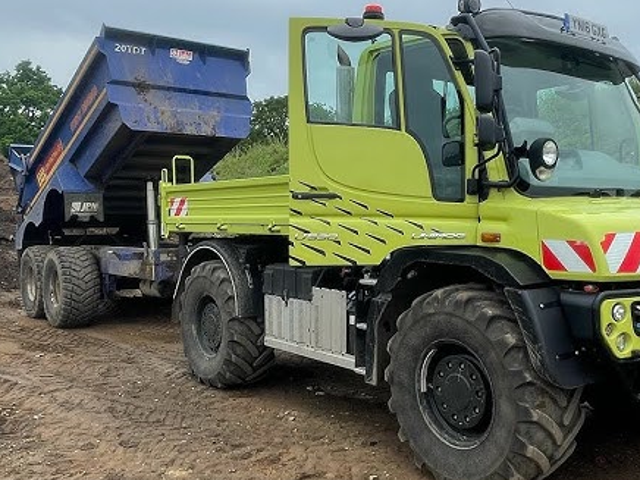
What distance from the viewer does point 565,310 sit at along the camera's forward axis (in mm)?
3587

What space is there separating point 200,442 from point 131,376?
204 cm

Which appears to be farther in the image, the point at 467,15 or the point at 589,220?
the point at 467,15

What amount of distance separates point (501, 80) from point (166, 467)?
2960 mm

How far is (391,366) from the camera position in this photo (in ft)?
14.4

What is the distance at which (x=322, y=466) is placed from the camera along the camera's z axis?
14.9 feet

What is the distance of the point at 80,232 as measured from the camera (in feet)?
33.9

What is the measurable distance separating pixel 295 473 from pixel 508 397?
144 centimetres

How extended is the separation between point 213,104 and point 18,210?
13.0 feet

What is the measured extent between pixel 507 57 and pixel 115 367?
473 cm

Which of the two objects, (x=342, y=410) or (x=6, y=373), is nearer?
(x=342, y=410)

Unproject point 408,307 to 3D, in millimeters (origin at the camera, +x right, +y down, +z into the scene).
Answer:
(528, 401, 4548)

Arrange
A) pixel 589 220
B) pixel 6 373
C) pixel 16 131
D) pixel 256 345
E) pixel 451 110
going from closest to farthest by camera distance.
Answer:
1. pixel 589 220
2. pixel 451 110
3. pixel 256 345
4. pixel 6 373
5. pixel 16 131

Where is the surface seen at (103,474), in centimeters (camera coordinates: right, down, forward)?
(-127, 138, 463)

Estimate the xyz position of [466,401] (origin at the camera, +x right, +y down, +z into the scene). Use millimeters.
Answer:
(764, 845, 3981)

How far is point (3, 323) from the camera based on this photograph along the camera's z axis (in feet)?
33.0

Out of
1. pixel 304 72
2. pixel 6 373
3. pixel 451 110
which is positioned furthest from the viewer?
pixel 6 373

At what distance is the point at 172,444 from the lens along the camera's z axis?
509 cm

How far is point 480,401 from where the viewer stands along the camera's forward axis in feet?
12.9

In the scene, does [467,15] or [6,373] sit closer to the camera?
[467,15]

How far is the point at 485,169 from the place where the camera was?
4016 mm

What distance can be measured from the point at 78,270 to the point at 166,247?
4.67ft

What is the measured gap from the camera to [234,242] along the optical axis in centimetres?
635
